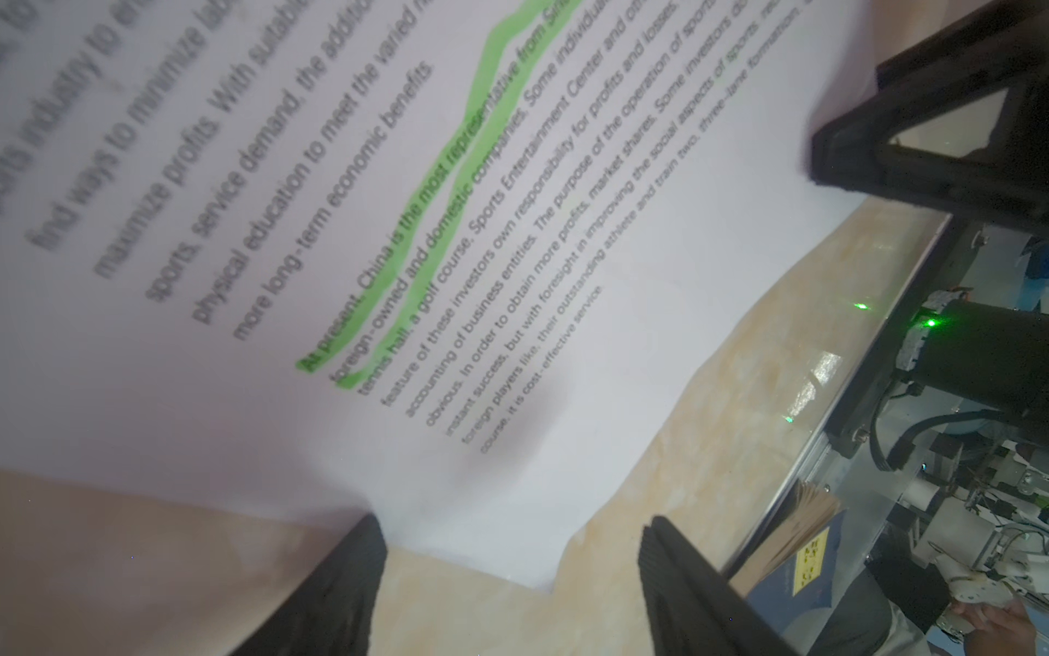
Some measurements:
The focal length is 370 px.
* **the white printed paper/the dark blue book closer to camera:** The white printed paper.
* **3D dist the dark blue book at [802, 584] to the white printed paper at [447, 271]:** 0.394 m.
